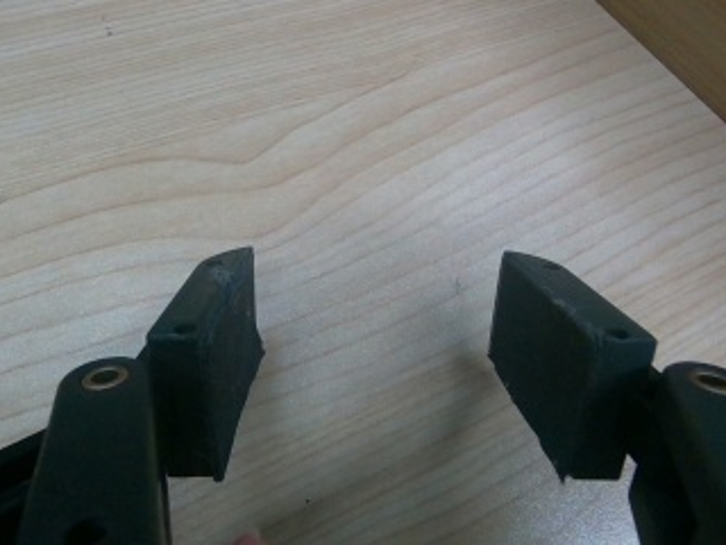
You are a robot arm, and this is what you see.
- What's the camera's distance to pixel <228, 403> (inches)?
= 3.1
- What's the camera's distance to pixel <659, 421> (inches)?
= 2.6
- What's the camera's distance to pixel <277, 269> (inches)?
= 4.8
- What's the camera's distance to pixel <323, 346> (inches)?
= 4.4
